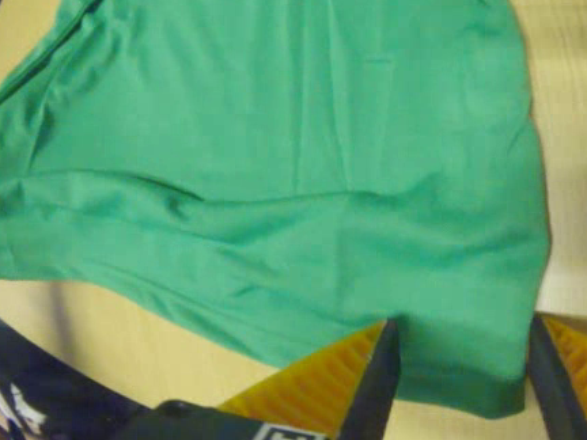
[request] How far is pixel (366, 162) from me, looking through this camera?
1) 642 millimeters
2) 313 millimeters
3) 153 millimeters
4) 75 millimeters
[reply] 3
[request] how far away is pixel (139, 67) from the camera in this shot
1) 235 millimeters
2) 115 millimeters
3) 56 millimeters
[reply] 1
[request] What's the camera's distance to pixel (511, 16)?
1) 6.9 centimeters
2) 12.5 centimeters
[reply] 2
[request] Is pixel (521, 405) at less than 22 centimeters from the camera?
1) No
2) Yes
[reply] 2
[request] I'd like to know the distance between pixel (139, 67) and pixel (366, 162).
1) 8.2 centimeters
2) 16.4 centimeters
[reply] 2
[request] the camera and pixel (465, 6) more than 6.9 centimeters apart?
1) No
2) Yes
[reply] 2
